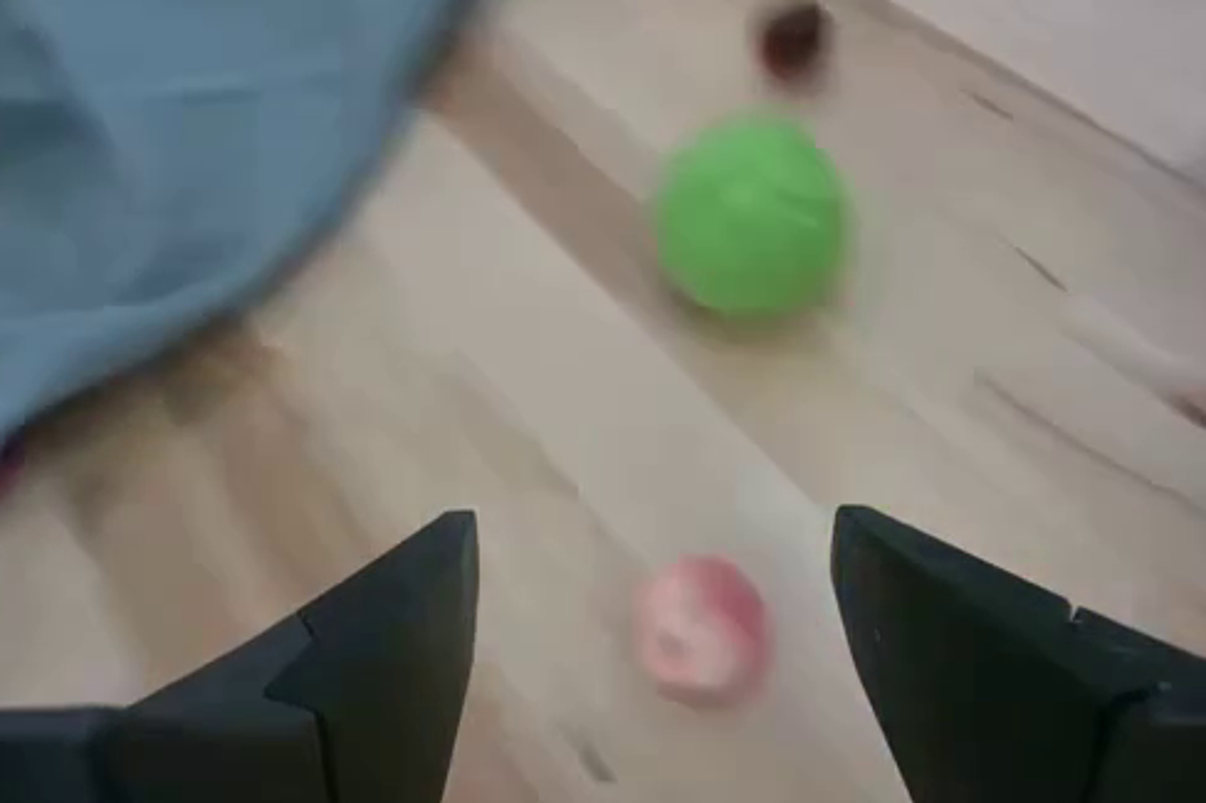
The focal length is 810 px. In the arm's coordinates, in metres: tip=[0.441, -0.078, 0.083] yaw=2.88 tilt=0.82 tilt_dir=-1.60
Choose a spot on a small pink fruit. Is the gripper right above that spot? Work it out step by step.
Small pink fruit: at (703, 641)
Going straight down, the gripper lands at: (711, 624)
Offset right in the image ≈ -0.002 m
Offset up in the image ≈ -0.004 m
Image right, in the arm's axes = (cos(yaw), sin(yaw)) = (cos(2.88), sin(2.88)) = (-0.966, 0.259)
Image up, in the arm's axes = (-sin(yaw), cos(yaw)) = (-0.259, -0.966)
Move = offset right × image right + offset up × image up = -0.002 × (-0.966, 0.259) + (-0.004) × (-0.259, -0.966) = (0.003, 0.003) m
Goal = tip + move = (0.441, -0.078) + (0.003, 0.003) = (0.444, -0.075) m
Length of the move = √(0.003² + 0.003²) = 0.004 m
Lined up (within 0.02 m)? 0.004 < 0.02, so yes
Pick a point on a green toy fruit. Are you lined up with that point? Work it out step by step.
Green toy fruit: at (752, 206)
Going straight down, the gripper lands at: (711, 624)
Offset right in the image ≈ 0.017 m
Offset up in the image ≈ 0.094 m
Image right, in the arm's axes = (cos(yaw), sin(yaw)) = (cos(2.88), sin(2.88)) = (-0.966, 0.259)
Image up, in the arm's axes = (-sin(yaw), cos(yaw)) = (-0.259, -0.966)
Move = offset right × image right + offset up × image up = 0.017 × (-0.966, 0.259) + 0.094 × (-0.259, -0.966) = (-0.041, -0.086) m
Goal = tip + move = (0.441, -0.078) + (-0.041, -0.086) = (0.400, -0.164) m
Length of the move = √((-0.041)² + (-0.086)²) = 0.095 m
Lined up (within 0.02 m)? 0.095 ≥ 0.02, so no
